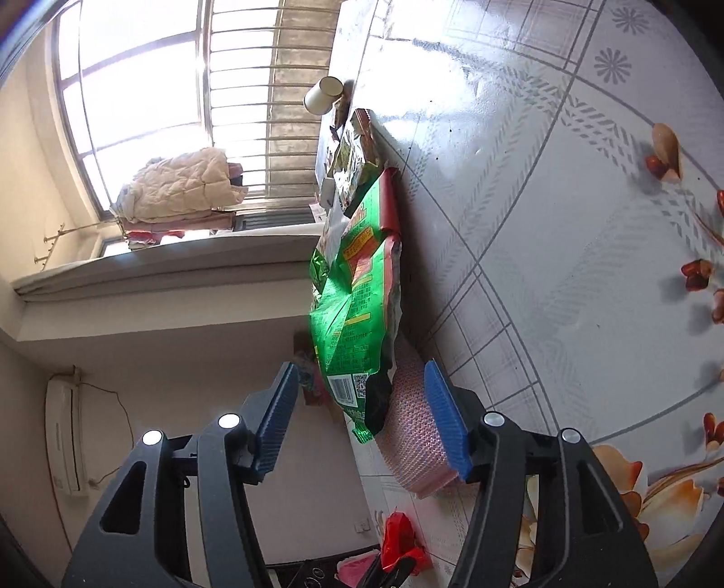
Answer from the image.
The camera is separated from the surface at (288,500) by 130.4 centimetres.
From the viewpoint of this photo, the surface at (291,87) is 144.1 centimetres away.
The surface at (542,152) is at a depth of 7.1 centimetres.
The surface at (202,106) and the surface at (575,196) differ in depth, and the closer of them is the surface at (575,196).
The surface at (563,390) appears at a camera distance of 7.3 centimetres.
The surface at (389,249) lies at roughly 16.1 centimetres from the camera.
